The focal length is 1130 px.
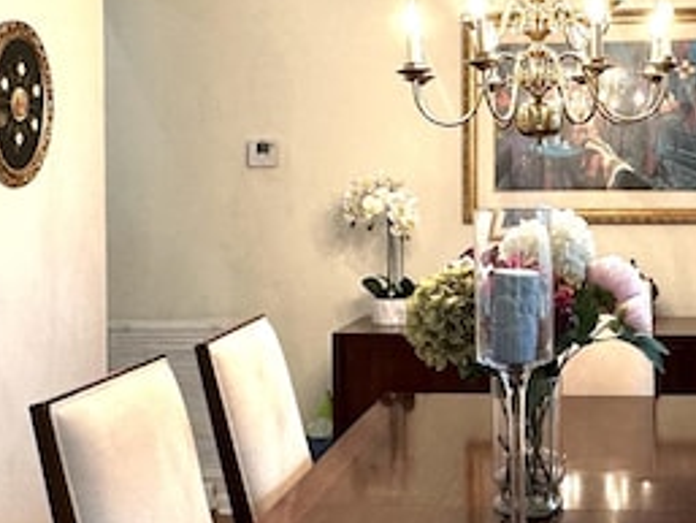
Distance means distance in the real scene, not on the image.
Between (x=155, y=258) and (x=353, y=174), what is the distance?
0.87 meters

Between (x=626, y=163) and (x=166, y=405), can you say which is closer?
(x=166, y=405)

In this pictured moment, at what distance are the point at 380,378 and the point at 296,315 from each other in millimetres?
629

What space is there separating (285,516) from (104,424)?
356 millimetres

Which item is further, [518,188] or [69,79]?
[518,188]

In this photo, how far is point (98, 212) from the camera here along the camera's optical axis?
148 inches

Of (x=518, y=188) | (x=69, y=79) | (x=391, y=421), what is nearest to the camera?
(x=391, y=421)

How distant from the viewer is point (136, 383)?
6.61 feet

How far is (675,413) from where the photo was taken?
2713mm

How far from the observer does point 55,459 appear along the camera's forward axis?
1722 mm

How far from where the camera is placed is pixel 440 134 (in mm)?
4341

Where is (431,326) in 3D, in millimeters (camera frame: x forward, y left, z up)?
(1930, -144, -108)

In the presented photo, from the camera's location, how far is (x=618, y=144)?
4160 millimetres

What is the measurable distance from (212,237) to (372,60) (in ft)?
3.09

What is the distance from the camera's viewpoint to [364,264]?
4441mm

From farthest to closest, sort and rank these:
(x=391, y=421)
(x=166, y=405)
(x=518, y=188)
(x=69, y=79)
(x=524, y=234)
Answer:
(x=518, y=188), (x=69, y=79), (x=391, y=421), (x=166, y=405), (x=524, y=234)

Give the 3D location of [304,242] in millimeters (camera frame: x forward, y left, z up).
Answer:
(4491, 163, 80)

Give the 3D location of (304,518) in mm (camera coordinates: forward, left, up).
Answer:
(1958, 67, -424)

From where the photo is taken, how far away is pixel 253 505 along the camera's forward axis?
2.33 meters

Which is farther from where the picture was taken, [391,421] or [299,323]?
[299,323]

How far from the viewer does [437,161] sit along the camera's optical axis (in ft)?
14.3

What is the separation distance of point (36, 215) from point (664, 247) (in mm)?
2224

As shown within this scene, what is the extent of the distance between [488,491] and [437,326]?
353 millimetres
